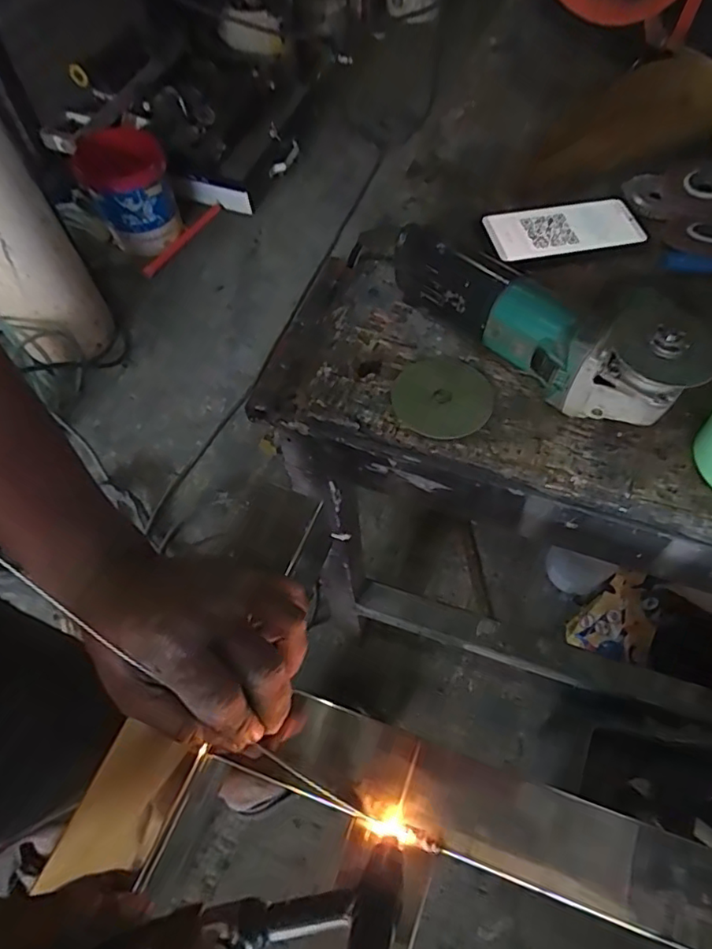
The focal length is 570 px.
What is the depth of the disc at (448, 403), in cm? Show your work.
Endpoints: (390, 398), (495, 398)
Actual span ~ 8.7 cm
Span in the image = 495 - 390 = 105 px
Distance = focal length * actual span / span in the image = 570 * 8.7 / 105 = 47.2 cm
